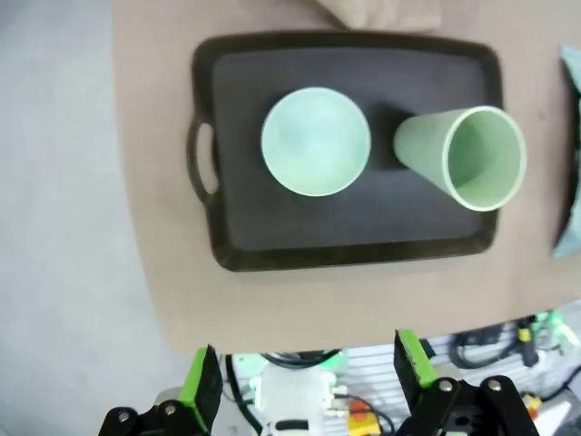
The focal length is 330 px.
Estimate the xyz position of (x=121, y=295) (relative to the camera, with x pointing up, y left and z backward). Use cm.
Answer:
(-31.8, 73.8, -132.9)

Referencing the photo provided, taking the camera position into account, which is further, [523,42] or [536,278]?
[536,278]

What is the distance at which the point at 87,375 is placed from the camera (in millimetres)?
1491

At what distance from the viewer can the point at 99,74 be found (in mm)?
1024

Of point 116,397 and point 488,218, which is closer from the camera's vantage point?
point 488,218

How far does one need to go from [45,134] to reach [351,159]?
1306mm

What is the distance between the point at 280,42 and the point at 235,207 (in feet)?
0.72

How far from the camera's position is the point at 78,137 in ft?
3.59

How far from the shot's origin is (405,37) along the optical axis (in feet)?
1.23

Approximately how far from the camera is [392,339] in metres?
0.53

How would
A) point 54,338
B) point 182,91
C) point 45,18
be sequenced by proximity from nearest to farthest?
point 182,91 → point 45,18 → point 54,338

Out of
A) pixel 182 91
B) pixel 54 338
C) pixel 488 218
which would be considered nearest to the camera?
pixel 182 91

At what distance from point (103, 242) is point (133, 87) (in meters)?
1.06

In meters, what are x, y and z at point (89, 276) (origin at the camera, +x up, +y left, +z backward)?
(-0.233, 0.883, -1.289)

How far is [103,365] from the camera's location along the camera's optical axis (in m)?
1.47

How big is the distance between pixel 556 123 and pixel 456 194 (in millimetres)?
410

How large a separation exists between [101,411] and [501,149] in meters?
2.28

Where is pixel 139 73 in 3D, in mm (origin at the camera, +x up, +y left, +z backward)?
(196, 190, -367)

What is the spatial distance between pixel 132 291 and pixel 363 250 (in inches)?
46.94

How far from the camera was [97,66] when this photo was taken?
101.3cm

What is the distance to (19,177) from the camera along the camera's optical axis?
111.0 centimetres

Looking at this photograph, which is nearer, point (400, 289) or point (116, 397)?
point (400, 289)

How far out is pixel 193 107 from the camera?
386 millimetres
